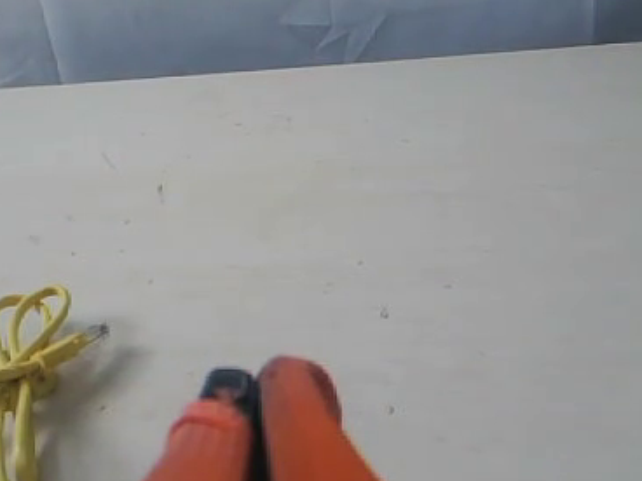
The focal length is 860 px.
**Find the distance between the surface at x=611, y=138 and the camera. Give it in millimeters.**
Somewhere near 567 mm.

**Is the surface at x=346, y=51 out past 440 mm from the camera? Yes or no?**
yes

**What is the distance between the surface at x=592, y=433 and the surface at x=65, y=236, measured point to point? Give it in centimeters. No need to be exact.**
~30 cm

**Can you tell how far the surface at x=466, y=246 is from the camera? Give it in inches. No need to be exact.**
I'd say 19 in.

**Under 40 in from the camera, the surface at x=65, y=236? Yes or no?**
yes

